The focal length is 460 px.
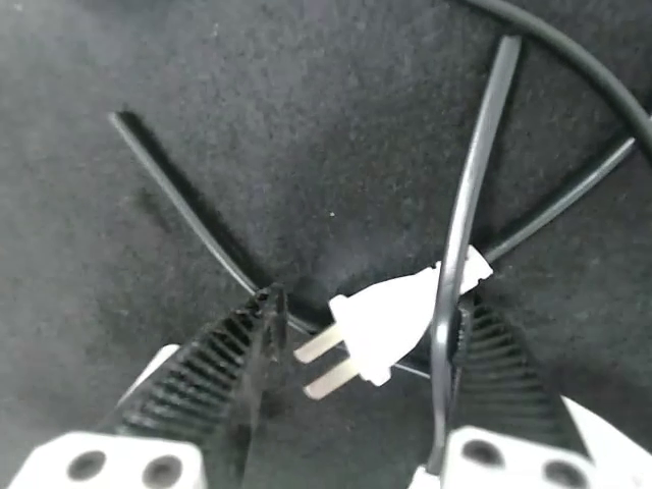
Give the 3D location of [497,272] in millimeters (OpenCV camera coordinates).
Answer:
(46, 9, 120)

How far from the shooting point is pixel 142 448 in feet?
0.246

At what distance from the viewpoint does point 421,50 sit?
0.102m

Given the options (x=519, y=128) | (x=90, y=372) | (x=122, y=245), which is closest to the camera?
(x=519, y=128)

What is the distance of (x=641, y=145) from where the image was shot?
0.336ft

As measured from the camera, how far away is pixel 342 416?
0.486ft

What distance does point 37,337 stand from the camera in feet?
0.508

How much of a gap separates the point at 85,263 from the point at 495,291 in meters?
0.118

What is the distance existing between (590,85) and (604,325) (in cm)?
6.2

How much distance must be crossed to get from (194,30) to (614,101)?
95 millimetres

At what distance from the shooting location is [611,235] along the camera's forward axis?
0.112m

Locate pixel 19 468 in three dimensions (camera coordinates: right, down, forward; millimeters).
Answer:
(-122, 94, 187)

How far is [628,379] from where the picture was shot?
12.7cm

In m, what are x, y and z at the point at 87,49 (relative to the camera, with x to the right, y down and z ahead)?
(-0.057, -0.046, 0.113)

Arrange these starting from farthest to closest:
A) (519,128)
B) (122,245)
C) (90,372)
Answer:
(90,372)
(122,245)
(519,128)

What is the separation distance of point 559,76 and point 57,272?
0.477 feet

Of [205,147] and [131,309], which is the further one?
[131,309]

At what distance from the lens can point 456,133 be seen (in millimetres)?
108

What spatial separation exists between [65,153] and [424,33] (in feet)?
0.317

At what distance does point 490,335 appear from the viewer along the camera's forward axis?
10.2cm

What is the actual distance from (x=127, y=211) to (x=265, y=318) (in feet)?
0.165

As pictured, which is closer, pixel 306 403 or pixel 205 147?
pixel 205 147
